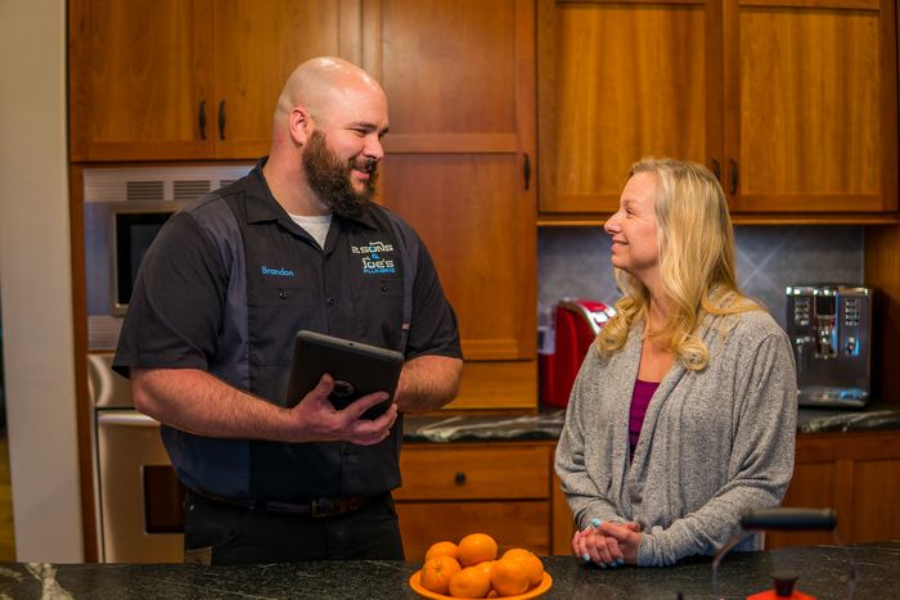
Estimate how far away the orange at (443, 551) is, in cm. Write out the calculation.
Endpoints: (425, 554), (457, 551)
Real size ≈ 4.8 cm
Size in the image = √((457 − 425)² + (554 − 551)²) = 32 px
Focal length ≈ 1060 px
Distance from the camera = focal length × real size ÷ size in the image = 1060 × 4.8 ÷ 32 = 159.0 cm
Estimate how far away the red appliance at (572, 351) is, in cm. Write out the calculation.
Endpoints: (597, 300), (542, 405)
Real size ≈ 39.3 cm
Size in the image = √((597 − 542)² + (405 − 300)²) = 119 px
Distance from the camera = focal length × real size ÷ size in the image = 1060 × 39.3 ÷ 119 = 350.1 cm
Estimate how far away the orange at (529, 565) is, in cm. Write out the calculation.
Endpoints: (508, 549), (541, 581)
Real size ≈ 6.4 cm
Size in the image = √((541 − 508)² + (581 − 549)²) = 46 px
Distance from the camera = focal length × real size ÷ size in the image = 1060 × 6.4 ÷ 46 = 147.5 cm
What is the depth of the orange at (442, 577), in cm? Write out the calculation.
Endpoints: (448, 555), (430, 591)
Real size ≈ 5.5 cm
Size in the image = √((448 − 430)² + (591 − 555)²) = 40 px
Distance from the camera = focal length × real size ÷ size in the image = 1060 × 5.5 ÷ 40 = 145.8 cm
